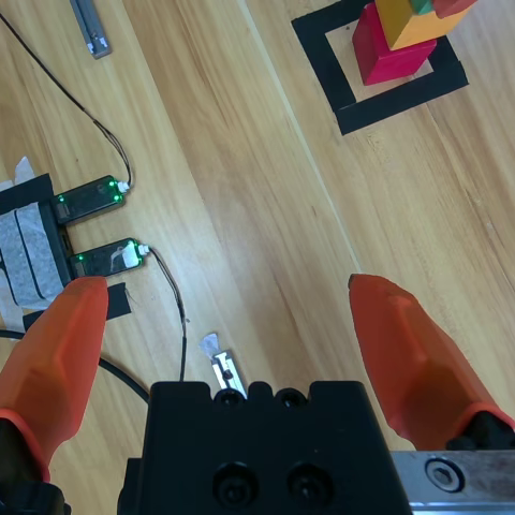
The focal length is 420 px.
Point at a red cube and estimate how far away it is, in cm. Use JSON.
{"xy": [384, 48], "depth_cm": 28.2}
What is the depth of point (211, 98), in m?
0.334
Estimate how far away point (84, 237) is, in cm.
33.8
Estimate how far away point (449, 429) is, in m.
0.092
